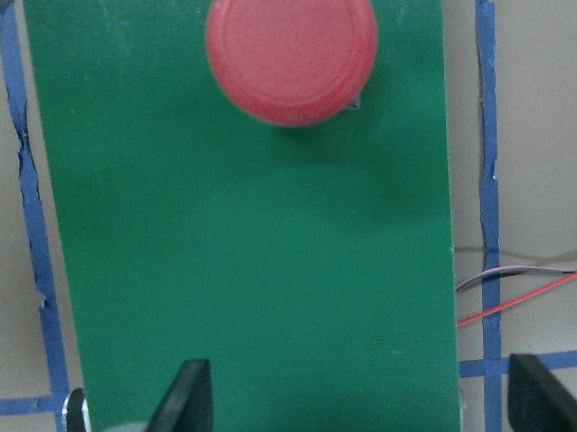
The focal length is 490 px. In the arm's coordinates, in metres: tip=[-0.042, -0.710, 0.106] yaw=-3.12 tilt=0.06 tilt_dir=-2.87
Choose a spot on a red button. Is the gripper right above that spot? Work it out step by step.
Red button: pixel (291, 27)
Where the gripper would land: (346, 331)
Error right in the picture ≈ -0.019 m
Error up in the picture ≈ 0.105 m
Picture right, in the arm's axes = (cos(yaw), sin(yaw)) = (cos(-3.12), sin(-3.12)) = (-1.000, -0.022)
Picture up, in the arm's axes = (-sin(yaw), cos(yaw)) = (0.022, -1.000)
Move = error right × picture right + error up × picture up = -0.019 × (-1.000, -0.022) + 0.105 × (0.022, -1.000) = (0.021, -0.105) m
Target = tip + move = (-0.042, -0.710) + (0.021, -0.105) = (-0.021, -0.815) m
Distance to move = √(0.021² + (-0.105)²) = 0.107 m
Lined up (within 0.02 m)? 0.107 ≥ 0.02, so no
